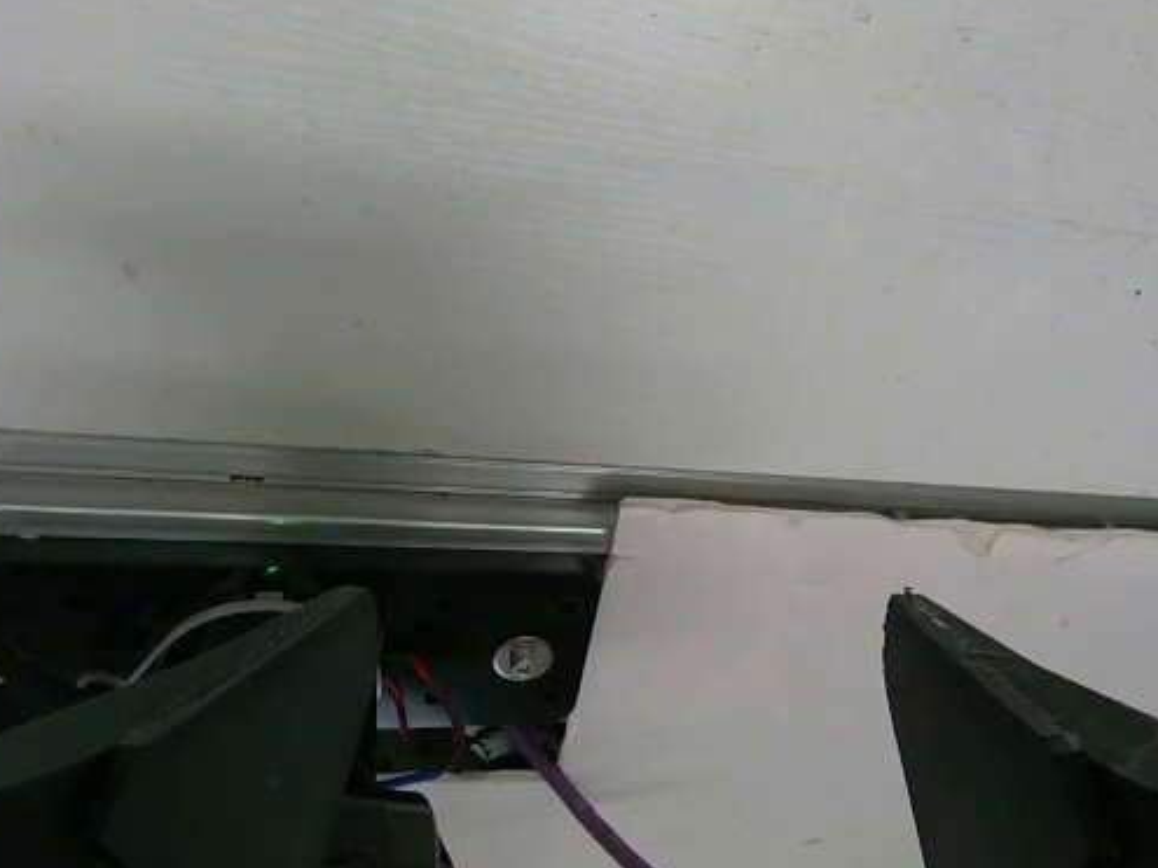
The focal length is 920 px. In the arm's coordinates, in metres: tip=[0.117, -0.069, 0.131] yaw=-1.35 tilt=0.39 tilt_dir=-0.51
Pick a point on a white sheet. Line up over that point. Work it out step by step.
White sheet: at (864, 712)
Going straight down, the gripper lands at: (520, 320)
Gap right in the image ≈ 0.124 m
Gap up in the image ≈ -0.182 m
Image right, in the arm's axes = (cos(yaw), sin(yaw)) = (cos(-1.35), sin(-1.35)) = (0.219, -0.976)
Image up, in the arm's axes = (-sin(yaw), cos(yaw)) = (0.976, 0.219)
Move = gap right × image right + gap up × image up = 0.124 × (0.219, -0.976) + (-0.182) × (0.976, 0.219) = (-0.150, -0.161) m
Target = tip + move = (0.117, -0.069) + (-0.150, -0.161) = (-0.033, -0.230) m
Distance to move = √((-0.150)² + (-0.161)²) = 0.220 m
Lined up before moving (within 0.02 m)? 0.220 ≥ 0.02, so no
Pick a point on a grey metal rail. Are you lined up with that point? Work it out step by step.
Grey metal rail: at (256, 501)
Going straight down, the gripper lands at: (520, 320)
Gap right in the image ≈ -0.080 m
Gap up in the image ≈ -0.050 m
Image right, in the arm's axes = (cos(yaw), sin(yaw)) = (cos(-1.35), sin(-1.35)) = (0.219, -0.976)
Image up, in the arm's axes = (-sin(yaw), cos(yaw)) = (0.976, 0.219)
Move = gap right × image right + gap up × image up = -0.080 × (0.219, -0.976) + (-0.050) × (0.976, 0.219) = (-0.066, 0.067) m
Target = tip + move = (0.117, -0.069) + (-0.066, 0.067) = (0.051, -0.002) m
Distance to move = √((-0.066)² + 0.067²) = 0.094 m
Lined up (within 0.02 m)? 0.094 ≥ 0.02, so no
